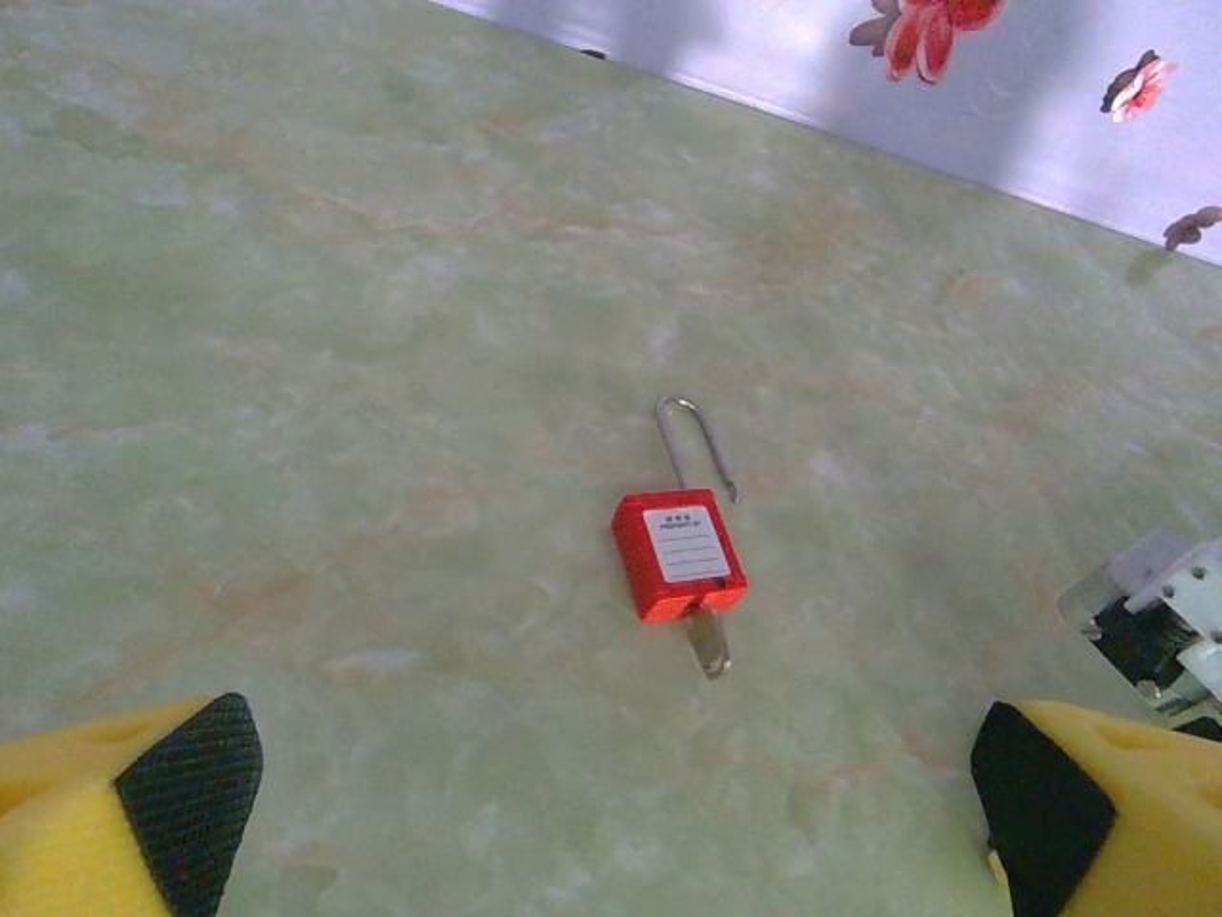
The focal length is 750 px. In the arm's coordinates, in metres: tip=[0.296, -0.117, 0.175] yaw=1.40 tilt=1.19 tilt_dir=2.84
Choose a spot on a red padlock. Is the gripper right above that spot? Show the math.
Red padlock: pixel (678, 554)
Spot straight below the gripper: (449, 880)
Offset right in the image ≈ 0.066 m
Offset up in the image ≈ 0.108 m
Image right, in the arm's axes = (cos(yaw), sin(yaw)) = (cos(1.40), sin(1.40)) = (0.170, 0.985)
Image up, in the arm's axes = (-sin(yaw), cos(yaw)) = (-0.985, 0.170)
Move = offset right × image right + offset up × image up = 0.066 × (0.170, 0.985) + 0.108 × (-0.985, 0.170) = (-0.095, 0.083) m
Target = tip + move = (0.296, -0.117) + (-0.095, 0.083) = (0.201, -0.034) m
Distance to move = √((-0.095)² + 0.083²) = 0.126 m
Lined up (within 0.02 m)? 0.126 ≥ 0.02, so no
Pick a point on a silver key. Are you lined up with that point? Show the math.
Silver key: pixel (707, 640)
Spot straight below the gripper: (449, 880)
Offset right in the image ≈ 0.080 m
Offset up in the image ≈ 0.081 m
Image right, in the arm's axes = (cos(yaw), sin(yaw)) = (cos(1.40), sin(1.40)) = (0.170, 0.985)
Image up, in the arm's axes = (-sin(yaw), cos(yaw)) = (-0.985, 0.170)
Move = offset right × image right + offset up × image up = 0.080 × (0.170, 0.985) + 0.081 × (-0.985, 0.170) = (-0.066, 0.093) m
Target = tip + move = (0.296, -0.117) + (-0.066, 0.093) = (0.230, -0.024) m
Distance to move = √((-0.066)² + 0.093²) = 0.114 m
Lined up (within 0.02 m)? 0.114 ≥ 0.02, so no
